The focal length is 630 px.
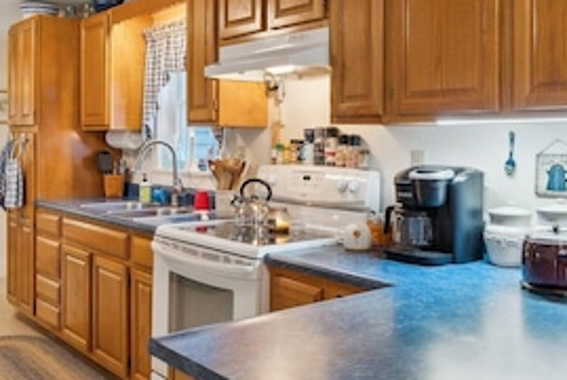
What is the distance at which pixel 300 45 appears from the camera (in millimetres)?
2565

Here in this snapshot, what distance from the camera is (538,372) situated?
46.9 inches

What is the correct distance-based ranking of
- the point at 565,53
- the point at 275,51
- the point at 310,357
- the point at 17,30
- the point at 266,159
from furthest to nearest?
1. the point at 17,30
2. the point at 266,159
3. the point at 275,51
4. the point at 565,53
5. the point at 310,357

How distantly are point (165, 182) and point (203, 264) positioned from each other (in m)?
1.68

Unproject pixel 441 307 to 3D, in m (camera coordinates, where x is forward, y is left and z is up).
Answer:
(1.64, -0.40, -0.29)

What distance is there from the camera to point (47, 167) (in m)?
4.36

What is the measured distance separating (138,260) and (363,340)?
6.46 ft

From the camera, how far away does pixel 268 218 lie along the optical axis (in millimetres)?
2963

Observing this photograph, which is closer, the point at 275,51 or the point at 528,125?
the point at 528,125

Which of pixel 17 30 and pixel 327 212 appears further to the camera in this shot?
pixel 17 30

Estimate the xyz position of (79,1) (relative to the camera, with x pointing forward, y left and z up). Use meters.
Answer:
(4.48, 1.49, 1.38)

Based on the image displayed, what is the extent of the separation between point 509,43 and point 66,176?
11.2 ft

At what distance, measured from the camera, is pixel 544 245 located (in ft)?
5.80

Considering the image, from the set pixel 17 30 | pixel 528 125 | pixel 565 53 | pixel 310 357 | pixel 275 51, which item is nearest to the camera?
pixel 310 357

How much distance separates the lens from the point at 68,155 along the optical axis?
4459mm

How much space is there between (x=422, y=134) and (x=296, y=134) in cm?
78

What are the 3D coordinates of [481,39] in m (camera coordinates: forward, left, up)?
(1.98, -0.63, 0.48)

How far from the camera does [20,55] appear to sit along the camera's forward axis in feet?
14.9

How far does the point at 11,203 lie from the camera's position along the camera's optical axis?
4374mm

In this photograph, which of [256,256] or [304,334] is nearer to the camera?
[304,334]

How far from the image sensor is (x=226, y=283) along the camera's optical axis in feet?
7.98

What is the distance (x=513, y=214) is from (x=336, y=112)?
778mm

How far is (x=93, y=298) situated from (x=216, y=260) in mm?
1348
